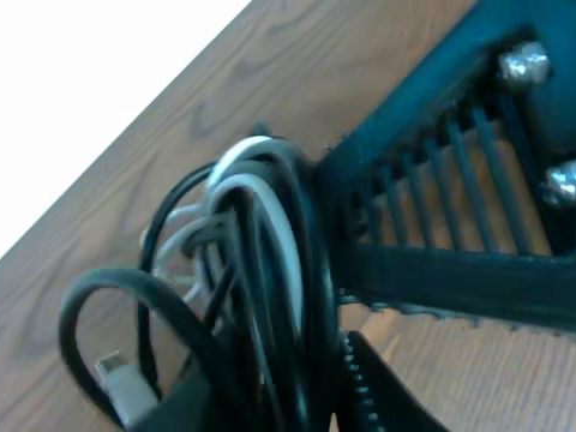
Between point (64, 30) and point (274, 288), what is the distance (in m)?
0.375

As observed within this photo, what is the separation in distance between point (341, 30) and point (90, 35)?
0.259m

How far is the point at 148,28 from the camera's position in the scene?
413 millimetres

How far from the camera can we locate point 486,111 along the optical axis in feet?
0.228

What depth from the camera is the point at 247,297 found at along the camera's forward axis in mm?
88

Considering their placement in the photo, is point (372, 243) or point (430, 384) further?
point (430, 384)

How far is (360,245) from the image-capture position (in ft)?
0.257

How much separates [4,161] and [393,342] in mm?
359

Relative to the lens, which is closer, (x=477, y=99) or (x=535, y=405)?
(x=477, y=99)

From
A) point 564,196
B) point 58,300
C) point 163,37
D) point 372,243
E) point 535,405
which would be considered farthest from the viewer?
point 163,37

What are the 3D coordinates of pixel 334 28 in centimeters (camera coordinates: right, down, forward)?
(5.3, -21.3, 44.0)

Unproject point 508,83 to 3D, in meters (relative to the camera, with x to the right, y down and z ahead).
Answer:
(0.035, -0.021, 0.062)

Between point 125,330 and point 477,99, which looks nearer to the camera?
point 477,99

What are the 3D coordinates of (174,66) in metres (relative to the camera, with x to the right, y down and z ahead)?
(-0.132, -0.175, 0.456)

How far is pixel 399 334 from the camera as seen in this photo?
0.830 feet

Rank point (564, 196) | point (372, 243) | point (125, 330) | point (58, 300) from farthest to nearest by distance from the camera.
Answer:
point (58, 300) → point (125, 330) → point (372, 243) → point (564, 196)

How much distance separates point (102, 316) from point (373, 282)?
0.973 feet

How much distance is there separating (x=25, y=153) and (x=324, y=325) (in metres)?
0.382

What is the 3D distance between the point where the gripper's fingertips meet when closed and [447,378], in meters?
0.180

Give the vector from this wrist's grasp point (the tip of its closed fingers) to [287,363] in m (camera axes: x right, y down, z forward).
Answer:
(-0.001, -0.003, -0.015)

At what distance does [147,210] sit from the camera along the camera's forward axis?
1.185 ft

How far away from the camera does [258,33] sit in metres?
0.470

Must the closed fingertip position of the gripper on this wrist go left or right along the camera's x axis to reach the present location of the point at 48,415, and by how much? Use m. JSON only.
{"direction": "left", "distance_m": 0.172}

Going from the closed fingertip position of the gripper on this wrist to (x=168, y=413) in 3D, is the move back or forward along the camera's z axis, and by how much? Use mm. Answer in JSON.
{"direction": "back", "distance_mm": 35}

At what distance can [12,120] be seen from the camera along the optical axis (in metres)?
0.341

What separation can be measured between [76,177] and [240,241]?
382 mm

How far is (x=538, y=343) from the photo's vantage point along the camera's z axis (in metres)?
0.231
